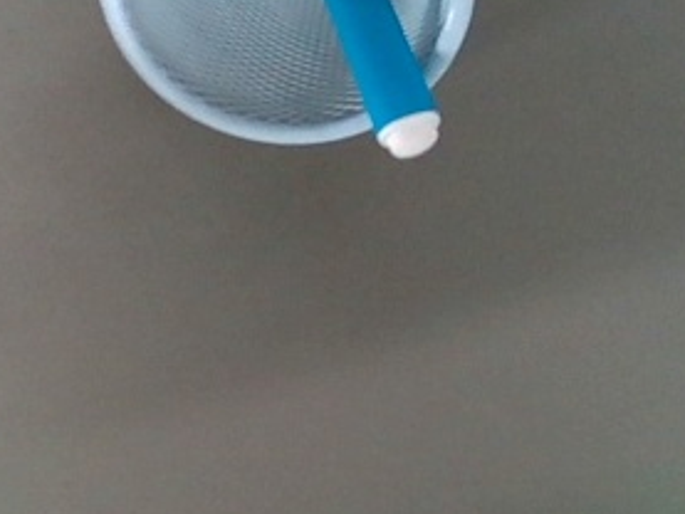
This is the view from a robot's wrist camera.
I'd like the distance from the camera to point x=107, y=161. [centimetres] Approximately 40.5 centimeters
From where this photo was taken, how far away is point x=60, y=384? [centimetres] Approximately 52.3 centimeters
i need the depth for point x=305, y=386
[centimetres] Approximately 50.1 centimeters
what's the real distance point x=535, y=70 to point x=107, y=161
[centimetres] Approximately 17.7 centimeters
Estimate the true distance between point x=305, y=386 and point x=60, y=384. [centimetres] Approximately 14.0 centimeters
